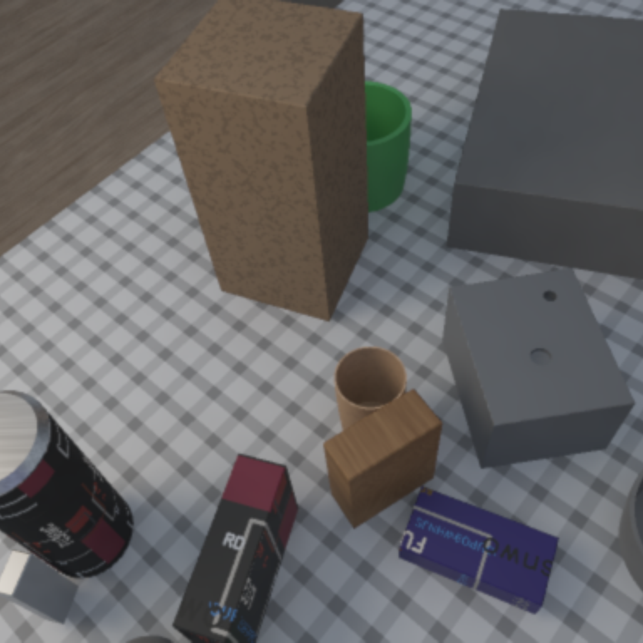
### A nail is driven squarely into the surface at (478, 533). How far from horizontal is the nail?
90 deg

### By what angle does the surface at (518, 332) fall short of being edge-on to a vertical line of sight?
90 deg

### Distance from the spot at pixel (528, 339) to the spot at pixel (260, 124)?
7.5 inches

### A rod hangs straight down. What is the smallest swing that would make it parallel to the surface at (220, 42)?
90 deg

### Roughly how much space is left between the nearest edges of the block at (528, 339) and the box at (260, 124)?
3.0 inches

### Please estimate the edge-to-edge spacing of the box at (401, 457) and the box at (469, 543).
0.2 inches

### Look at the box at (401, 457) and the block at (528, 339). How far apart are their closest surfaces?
1.1 inches

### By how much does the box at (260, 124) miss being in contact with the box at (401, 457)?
4.2 inches

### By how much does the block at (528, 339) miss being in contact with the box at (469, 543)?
1.2 inches

